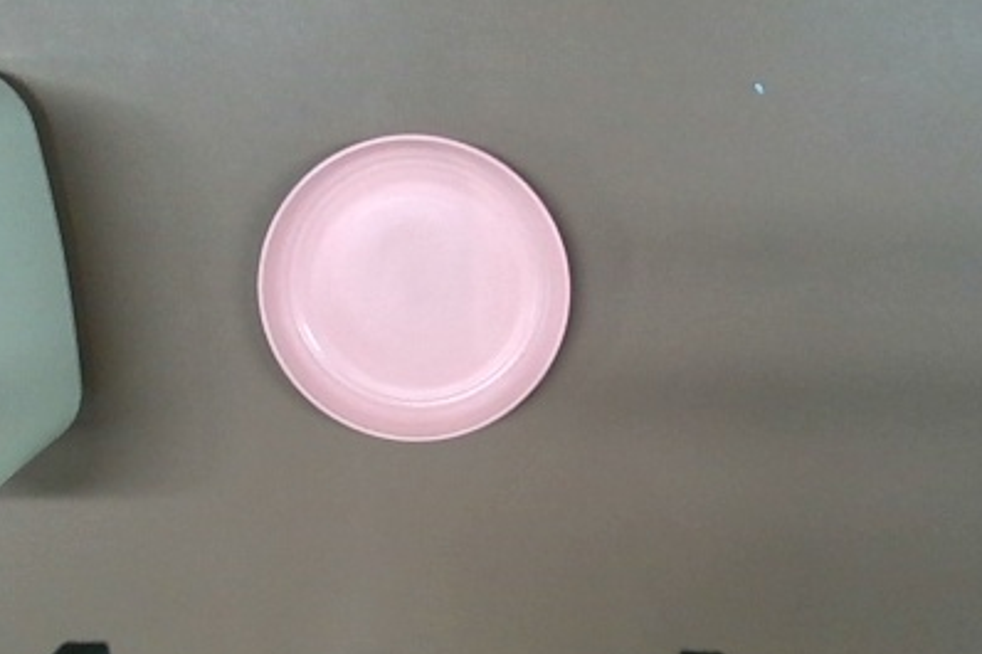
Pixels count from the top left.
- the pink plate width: 200 mm
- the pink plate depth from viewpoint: 627 mm
